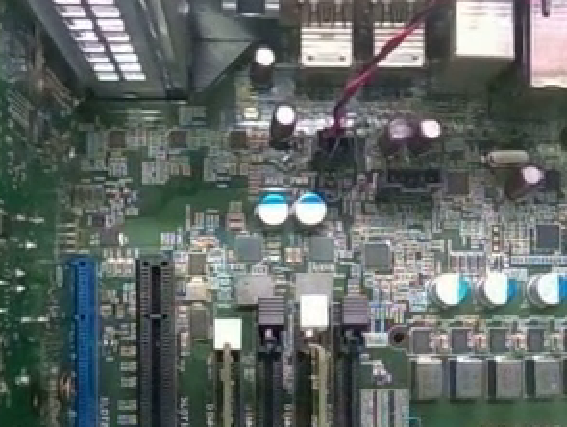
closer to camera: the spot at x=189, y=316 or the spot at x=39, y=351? The spot at x=39, y=351
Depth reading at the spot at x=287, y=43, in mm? 203 mm
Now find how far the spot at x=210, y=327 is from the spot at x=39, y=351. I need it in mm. 54 mm
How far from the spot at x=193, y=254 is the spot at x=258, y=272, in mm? 18 mm
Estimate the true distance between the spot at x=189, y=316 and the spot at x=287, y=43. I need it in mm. 75 mm
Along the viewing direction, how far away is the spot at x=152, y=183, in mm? 202 mm
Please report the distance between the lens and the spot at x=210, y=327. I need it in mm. 196 mm
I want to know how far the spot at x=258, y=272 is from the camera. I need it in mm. 199 mm
